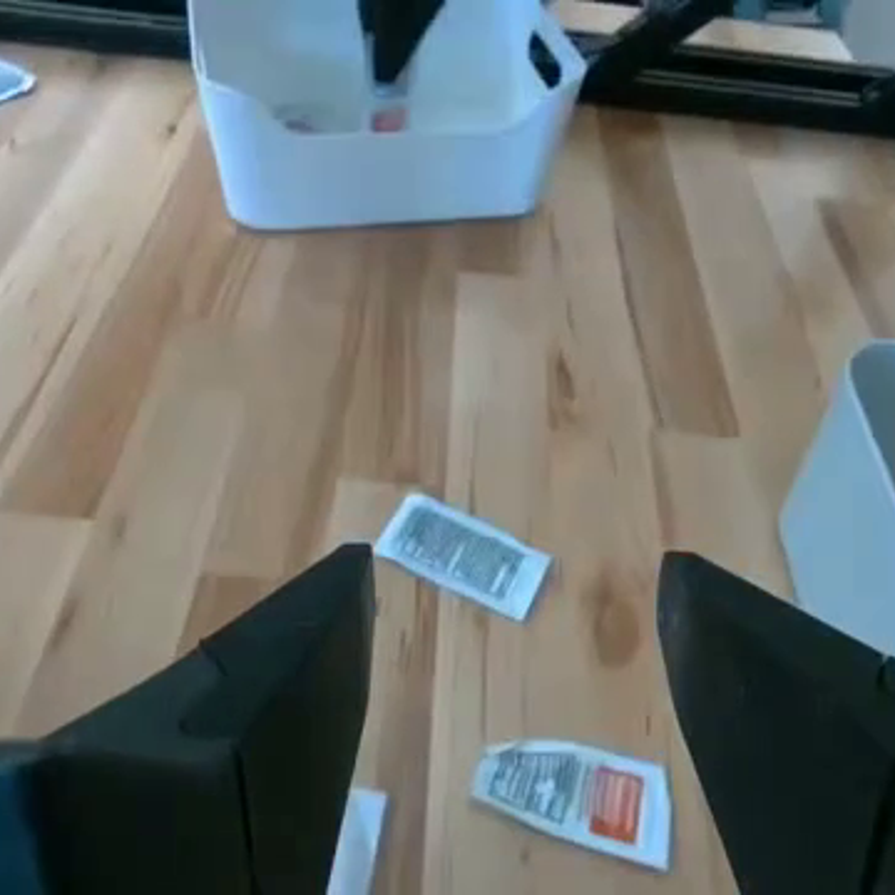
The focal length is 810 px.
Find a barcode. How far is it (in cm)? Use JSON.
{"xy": [535, 781], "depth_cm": 25.6}
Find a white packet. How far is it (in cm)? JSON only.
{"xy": [585, 794], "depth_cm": 25.5}
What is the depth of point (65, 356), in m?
0.36
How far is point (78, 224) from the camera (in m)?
0.42
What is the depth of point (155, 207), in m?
0.44
